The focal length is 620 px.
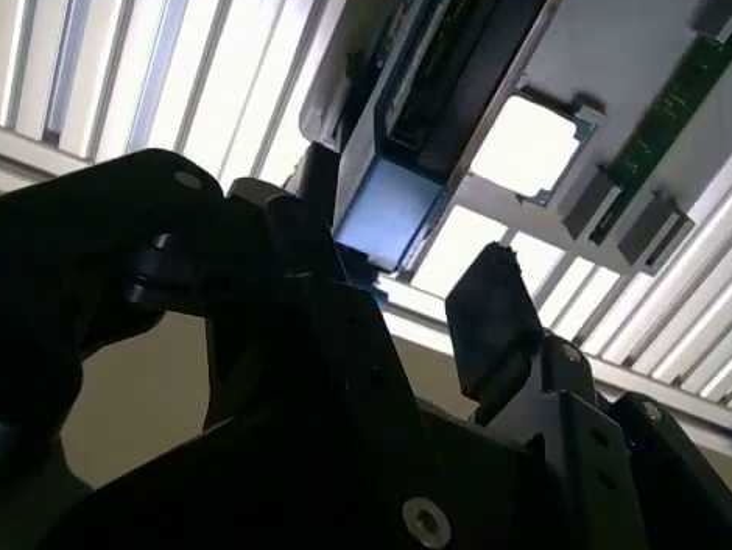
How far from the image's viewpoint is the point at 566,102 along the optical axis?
29.3 centimetres

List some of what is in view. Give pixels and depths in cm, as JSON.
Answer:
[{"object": "blue bracket", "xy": [391, 212], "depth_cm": 15.9}]

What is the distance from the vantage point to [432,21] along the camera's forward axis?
0.474 feet

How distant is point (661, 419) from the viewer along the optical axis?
112 millimetres

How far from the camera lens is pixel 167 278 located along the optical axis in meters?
0.100

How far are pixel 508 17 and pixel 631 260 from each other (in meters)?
0.223

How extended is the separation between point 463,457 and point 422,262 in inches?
10.80

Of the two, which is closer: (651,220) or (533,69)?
(533,69)

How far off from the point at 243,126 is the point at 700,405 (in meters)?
0.348

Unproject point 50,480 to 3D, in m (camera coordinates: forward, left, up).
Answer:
(0.066, 0.033, -0.021)

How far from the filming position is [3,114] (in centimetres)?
31.9

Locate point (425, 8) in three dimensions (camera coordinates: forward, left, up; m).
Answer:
(0.155, -0.015, 0.068)

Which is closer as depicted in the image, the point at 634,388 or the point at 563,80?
the point at 563,80

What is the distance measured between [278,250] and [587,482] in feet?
0.196

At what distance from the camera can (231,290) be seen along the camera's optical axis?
10.4 centimetres

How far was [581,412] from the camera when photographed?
0.097 meters

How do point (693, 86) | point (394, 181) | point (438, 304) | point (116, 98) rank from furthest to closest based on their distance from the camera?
1. point (438, 304)
2. point (116, 98)
3. point (693, 86)
4. point (394, 181)

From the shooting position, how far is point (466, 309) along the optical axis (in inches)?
5.93
